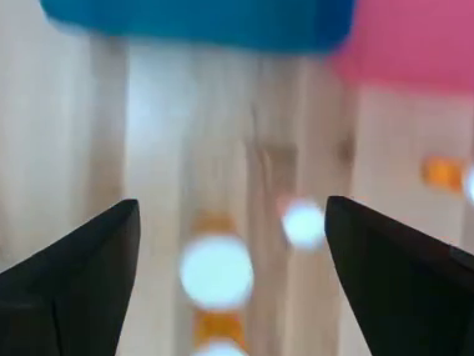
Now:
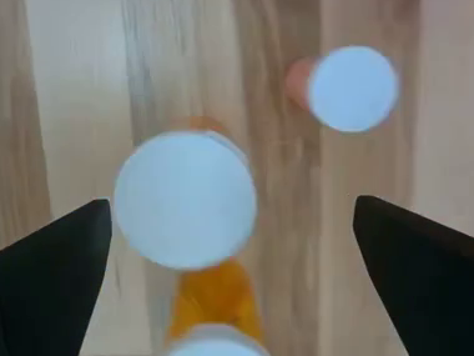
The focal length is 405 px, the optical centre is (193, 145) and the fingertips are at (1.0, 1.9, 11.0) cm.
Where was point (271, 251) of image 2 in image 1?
[256, 306]
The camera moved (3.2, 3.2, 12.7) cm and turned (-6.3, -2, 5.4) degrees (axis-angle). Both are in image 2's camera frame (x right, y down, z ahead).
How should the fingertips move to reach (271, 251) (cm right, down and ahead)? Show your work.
In image 1: (256, 306)
Lens distortion: small
Without the rotation = (256, 306) rotated by (6.3, 2, -5.4) degrees = (280, 250)
Shift in x = 280 − 271 = 9 px, too small to triangulate
Depth ≈ 19.7 cm
Right of the camera = (x − centre x) × depth / focal length = (271 − 193) × 19.7 / 405 = 3.8 cm
Down from the camera = (y − centre y) × depth / focal length = (251 − 145) × 19.7 / 405 = 5.2 cm
Offset = (right, down, depth) − fingertips = (3.8, 5.2, 19.7) − (1.0, 1.9, 11.0) = (2.8, 3.3, 8.7) cm
If I closed now, would that point be between the fingertips? no
